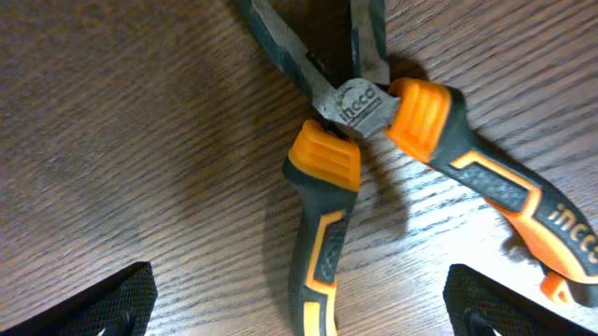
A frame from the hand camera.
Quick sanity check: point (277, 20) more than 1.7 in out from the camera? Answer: Yes
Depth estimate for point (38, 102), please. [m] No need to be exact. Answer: 0.09 m
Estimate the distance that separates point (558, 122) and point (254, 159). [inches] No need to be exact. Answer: 4 in
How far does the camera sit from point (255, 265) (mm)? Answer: 115 mm
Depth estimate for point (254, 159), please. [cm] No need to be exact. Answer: 10 cm
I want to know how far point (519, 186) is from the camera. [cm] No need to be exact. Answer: 8 cm
